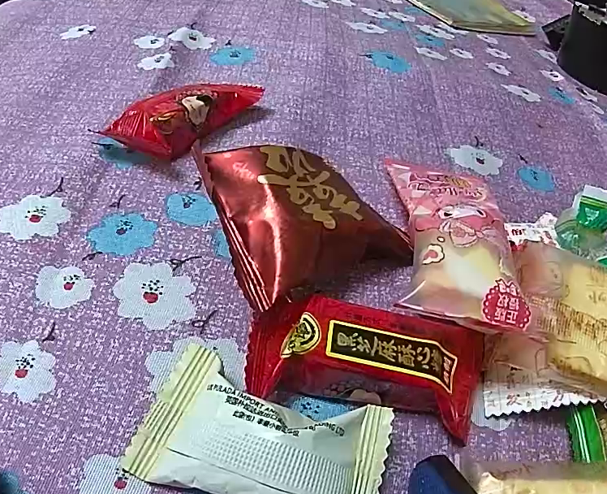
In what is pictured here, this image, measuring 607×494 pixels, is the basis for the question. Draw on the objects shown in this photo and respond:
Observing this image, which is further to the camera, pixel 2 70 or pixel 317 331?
pixel 2 70

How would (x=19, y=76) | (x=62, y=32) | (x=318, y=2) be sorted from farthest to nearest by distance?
(x=318, y=2) > (x=62, y=32) > (x=19, y=76)

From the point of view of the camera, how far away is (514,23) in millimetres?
379

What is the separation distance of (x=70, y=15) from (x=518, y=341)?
30.3 cm

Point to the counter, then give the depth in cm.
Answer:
[48, 79], 21.3 cm

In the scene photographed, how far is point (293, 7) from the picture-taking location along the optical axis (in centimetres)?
32.1

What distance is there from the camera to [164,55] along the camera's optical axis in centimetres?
23.7

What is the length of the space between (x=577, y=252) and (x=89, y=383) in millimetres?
156

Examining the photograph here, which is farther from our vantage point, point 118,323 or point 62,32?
point 62,32

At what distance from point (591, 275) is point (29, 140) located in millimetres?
211

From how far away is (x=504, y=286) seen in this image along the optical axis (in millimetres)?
125

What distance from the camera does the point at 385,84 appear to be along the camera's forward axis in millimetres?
248

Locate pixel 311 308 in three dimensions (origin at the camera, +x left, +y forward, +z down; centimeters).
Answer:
(-0.2, 12.3, 1.5)

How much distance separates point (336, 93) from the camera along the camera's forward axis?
0.764ft

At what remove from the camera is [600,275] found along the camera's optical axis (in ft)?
0.43

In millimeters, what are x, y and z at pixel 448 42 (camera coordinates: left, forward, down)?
(-107, 325, -145)

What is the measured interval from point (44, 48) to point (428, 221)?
0.23 meters

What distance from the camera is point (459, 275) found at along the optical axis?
4.98 inches
